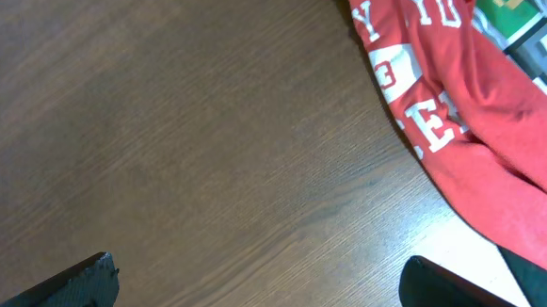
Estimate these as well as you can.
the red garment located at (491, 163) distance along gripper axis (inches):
7.8
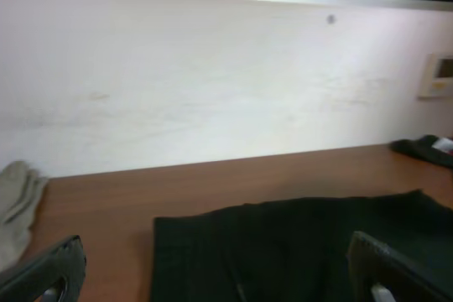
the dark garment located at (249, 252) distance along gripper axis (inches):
8.4
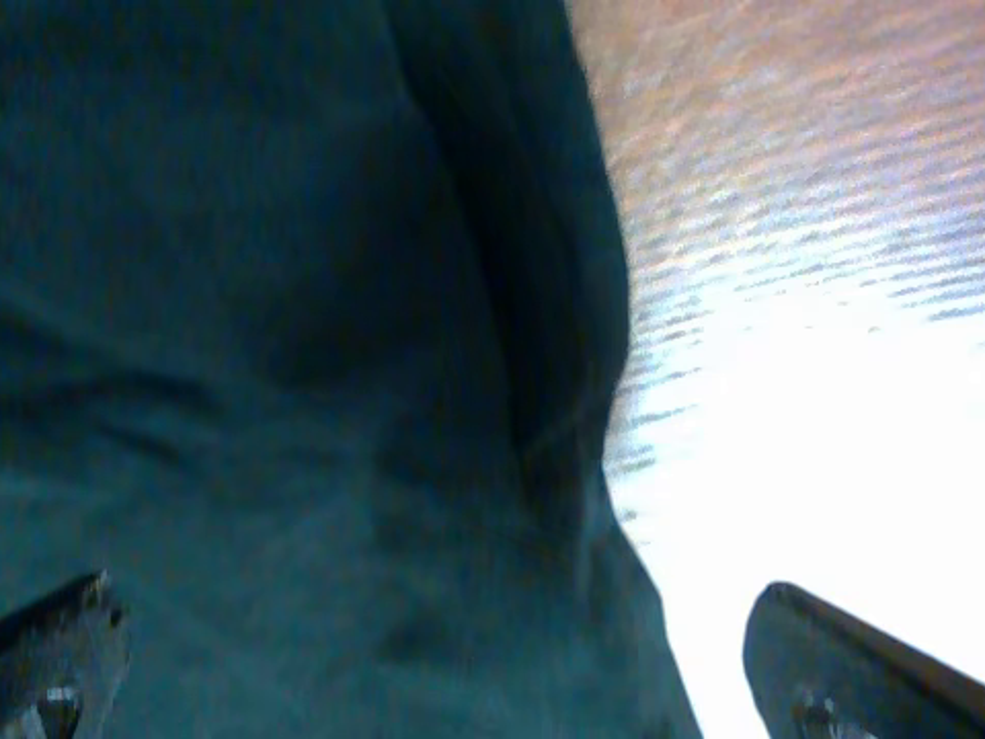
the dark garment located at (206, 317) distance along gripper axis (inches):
1.6
